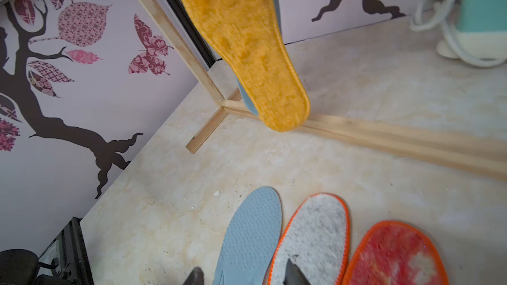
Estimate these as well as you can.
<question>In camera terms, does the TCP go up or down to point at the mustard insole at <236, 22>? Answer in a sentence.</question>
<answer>In image space, the end effector points at the mustard insole at <236, 22> after moving up.</answer>
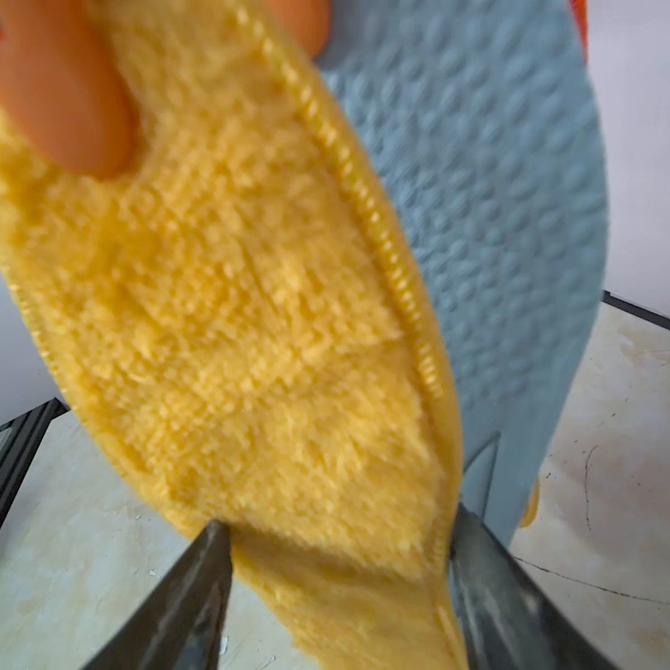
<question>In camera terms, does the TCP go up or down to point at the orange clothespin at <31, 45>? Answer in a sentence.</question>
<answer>In image space, the end effector points at the orange clothespin at <31, 45> after moving up.</answer>
